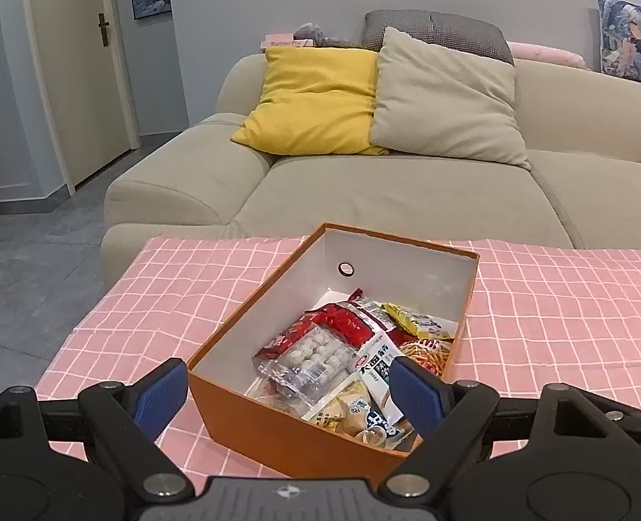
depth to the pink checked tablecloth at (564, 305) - 0.554 m
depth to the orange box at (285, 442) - 0.326 m
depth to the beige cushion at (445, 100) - 1.024 m
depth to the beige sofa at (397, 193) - 0.874 m
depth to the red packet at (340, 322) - 0.524 m
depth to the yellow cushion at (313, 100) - 1.094 m
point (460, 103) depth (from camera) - 1.024 m
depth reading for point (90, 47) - 2.125 m
